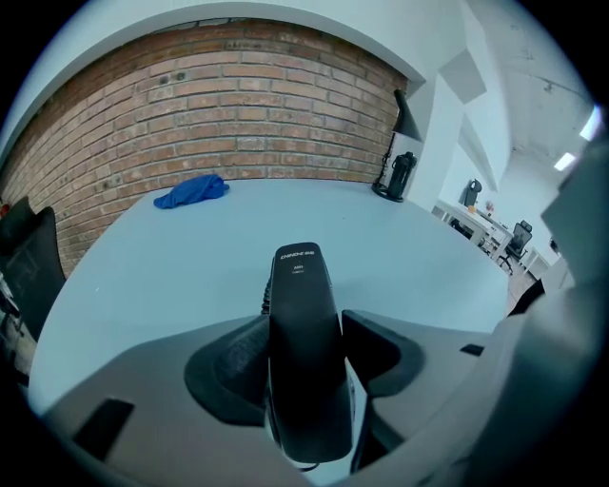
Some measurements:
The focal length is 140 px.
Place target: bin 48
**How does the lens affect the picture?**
The wide fisheye lens curves straight lines and leaves the corners dark.

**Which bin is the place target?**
Bin 48

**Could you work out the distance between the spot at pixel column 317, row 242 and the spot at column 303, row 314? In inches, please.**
7.0

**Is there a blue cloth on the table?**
Yes, there is.

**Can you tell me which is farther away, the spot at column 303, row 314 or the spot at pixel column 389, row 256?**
spot at pixel column 389, row 256

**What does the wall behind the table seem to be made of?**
It seems to be made of bricks.

